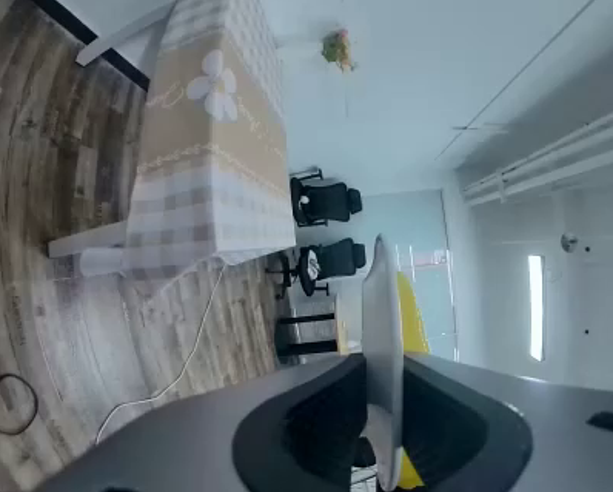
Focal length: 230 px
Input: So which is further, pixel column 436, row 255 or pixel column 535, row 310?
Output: Pixel column 436, row 255 is more distant.
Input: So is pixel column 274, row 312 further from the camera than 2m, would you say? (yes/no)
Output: Yes.
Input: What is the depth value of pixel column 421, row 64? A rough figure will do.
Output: Close to 0.9m.
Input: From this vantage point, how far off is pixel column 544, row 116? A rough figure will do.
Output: Roughly 1.2m.
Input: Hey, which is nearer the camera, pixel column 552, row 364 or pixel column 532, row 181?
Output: Looks like pixel column 532, row 181.
